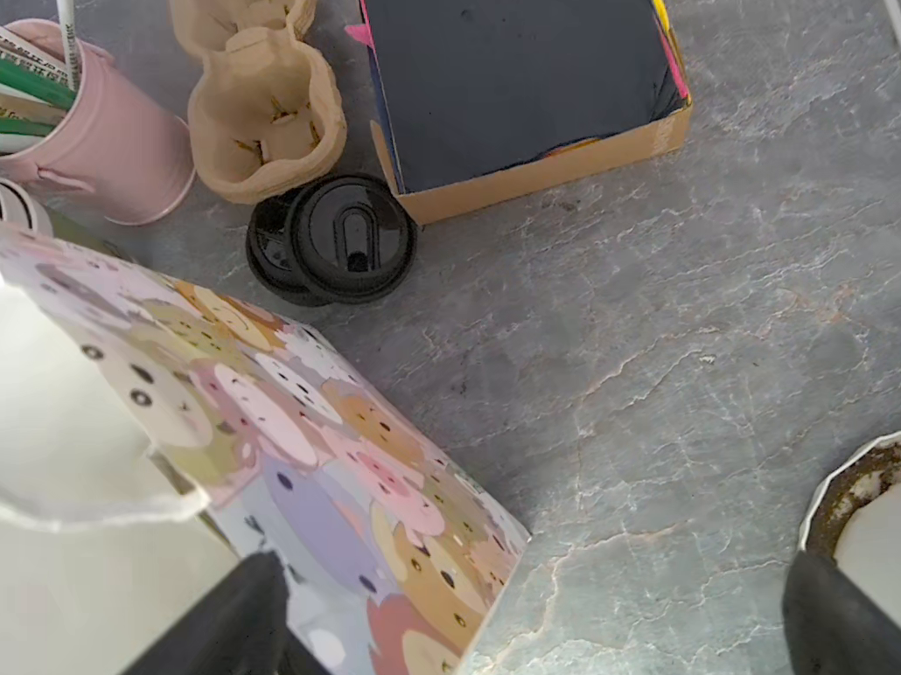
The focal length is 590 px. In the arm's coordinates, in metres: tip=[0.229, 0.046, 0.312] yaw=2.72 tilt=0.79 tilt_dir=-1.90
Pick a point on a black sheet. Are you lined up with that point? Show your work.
Black sheet: at (508, 2)
Where the gripper would land, going straight down: (572, 499)
Offset right in the picture ≈ -0.040 m
Offset up in the picture ≈ 0.313 m
Picture right, in the arm's axes = (cos(yaw), sin(yaw)) = (cos(2.72), sin(2.72)) = (-0.912, 0.409)
Picture up, in the arm's axes = (-sin(yaw), cos(yaw)) = (-0.409, -0.912)
Move = offset right · picture right + offset up · picture up = -0.040 · (-0.912, 0.409) + 0.313 · (-0.409, -0.912) = (-0.092, -0.302) m
Goal = tip + move = (0.229, 0.046) + (-0.092, -0.302) = (0.137, -0.256) m
Distance to move = √((-0.092)² + (-0.302)²) = 0.316 m
Lined up (within 0.02 m)? 0.316 ≥ 0.02, so no
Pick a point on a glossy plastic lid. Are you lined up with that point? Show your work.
Glossy plastic lid: at (351, 224)
Where the gripper would land, going straight down: (572, 499)
Offset right in the picture ≈ -0.147 m
Offset up in the picture ≈ 0.164 m
Picture right, in the arm's axes = (cos(yaw), sin(yaw)) = (cos(2.72), sin(2.72)) = (-0.912, 0.409)
Picture up, in the arm's axes = (-sin(yaw), cos(yaw)) = (-0.409, -0.912)
Move = offset right · picture right + offset up · picture up = -0.147 · (-0.912, 0.409) + 0.164 · (-0.409, -0.912) = (0.067, -0.210) m
Goal = tip + move = (0.229, 0.046) + (0.067, -0.210) = (0.296, -0.164) m
Distance to move = √(0.067² + (-0.210)²) = 0.220 m
Lined up (within 0.02 m)? 0.220 ≥ 0.02, so no
